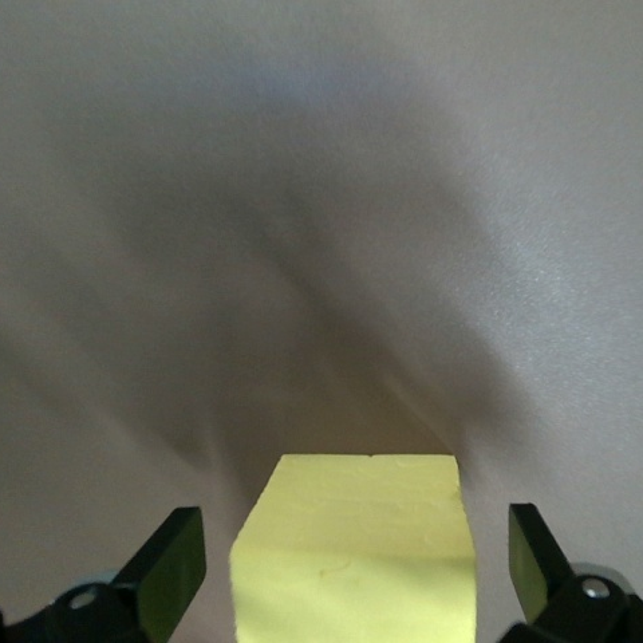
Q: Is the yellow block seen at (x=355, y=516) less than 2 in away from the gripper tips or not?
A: yes
